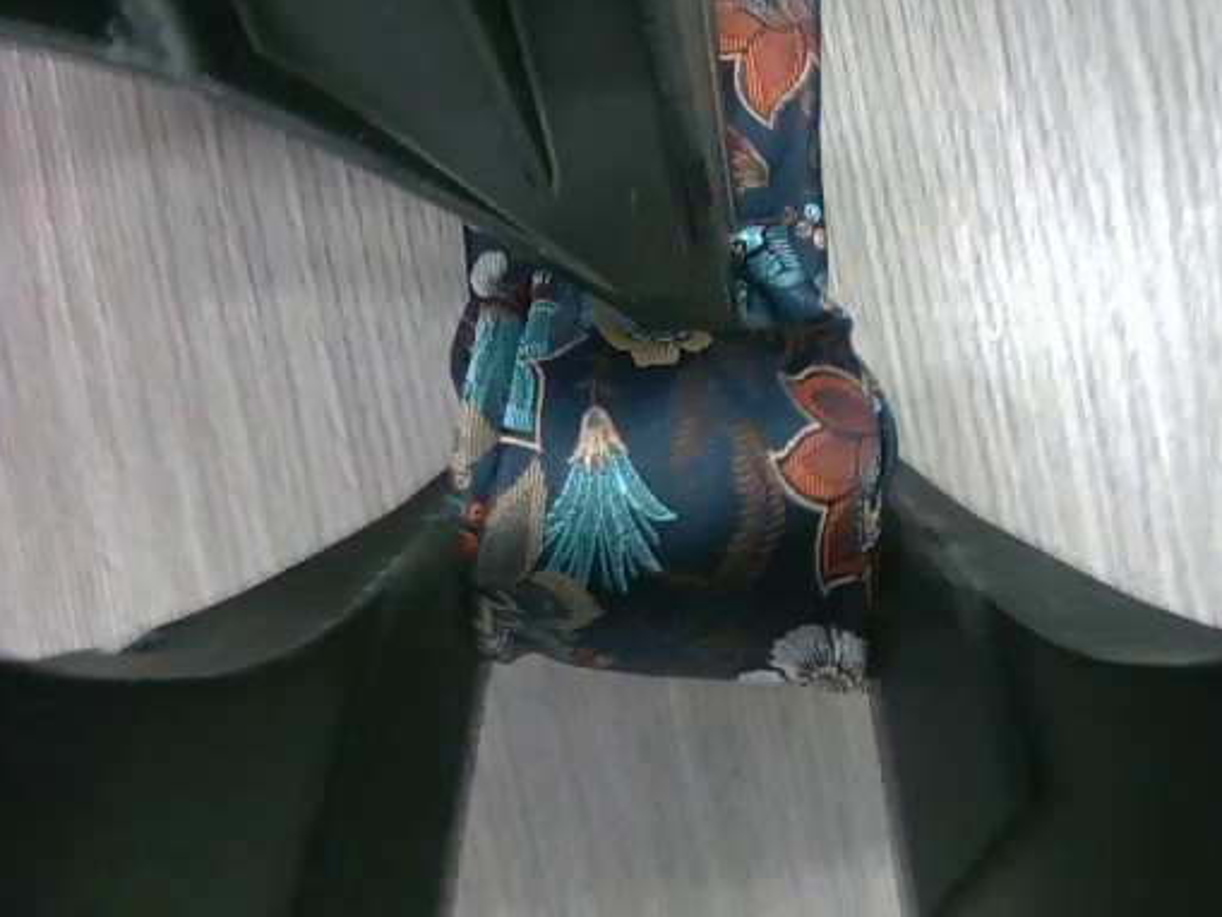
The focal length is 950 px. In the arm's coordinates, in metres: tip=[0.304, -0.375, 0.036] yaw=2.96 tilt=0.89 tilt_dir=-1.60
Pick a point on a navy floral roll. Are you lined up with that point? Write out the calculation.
Navy floral roll: pixel (673, 490)
Where the gripper would land if it went straight down: (689, 461)
Offset right in the image ≈ 0.006 m
Offset up in the image ≈ 0.001 m
Image right, in the arm's axes = (cos(yaw), sin(yaw)) = (cos(2.96), sin(2.96)) = (-0.984, 0.181)
Image up, in the arm's axes = (-sin(yaw), cos(yaw)) = (-0.181, -0.984)
Move = offset right × image right + offset up × image up = 0.006 × (-0.984, 0.181) + 0.001 × (-0.181, -0.984) = (-0.006, 0.000) m
New position = tip + move = (0.304, -0.375) + (-0.006, 0.000) = (0.298, -0.375) m
Distance to move = √((-0.006)² + 0.000²) = 0.006 m
Lined up (within 0.02 m)? 0.006 < 0.02, so yes
